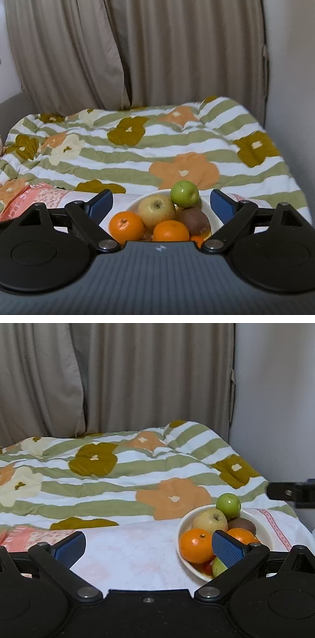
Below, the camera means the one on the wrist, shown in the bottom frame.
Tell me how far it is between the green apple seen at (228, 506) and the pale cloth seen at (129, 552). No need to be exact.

Estimated: 0.21 metres.

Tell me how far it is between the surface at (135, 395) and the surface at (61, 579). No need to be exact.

Estimated: 1.36 metres.

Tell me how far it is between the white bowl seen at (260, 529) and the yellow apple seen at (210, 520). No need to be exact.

Estimated: 0.13 metres.

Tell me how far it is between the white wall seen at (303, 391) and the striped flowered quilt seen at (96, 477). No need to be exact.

Estimated: 1.07 metres.

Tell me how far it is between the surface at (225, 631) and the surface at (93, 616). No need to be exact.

Estimated: 0.04 metres.

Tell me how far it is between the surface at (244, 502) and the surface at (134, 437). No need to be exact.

Estimated: 0.75 metres.

